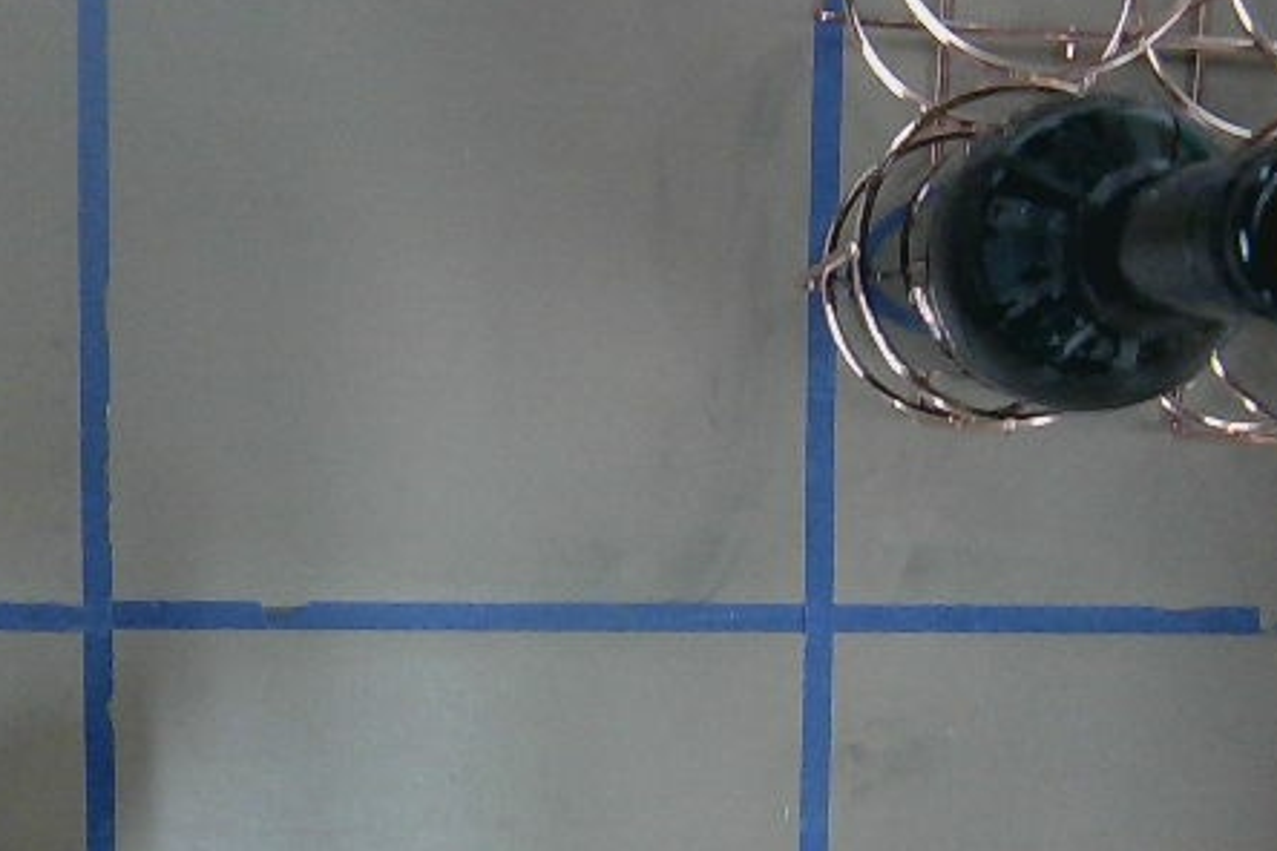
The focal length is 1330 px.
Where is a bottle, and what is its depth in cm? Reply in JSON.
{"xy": [1100, 248], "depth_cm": 25.1}
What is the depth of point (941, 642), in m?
0.46
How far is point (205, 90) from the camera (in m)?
0.44
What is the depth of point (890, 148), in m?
0.44
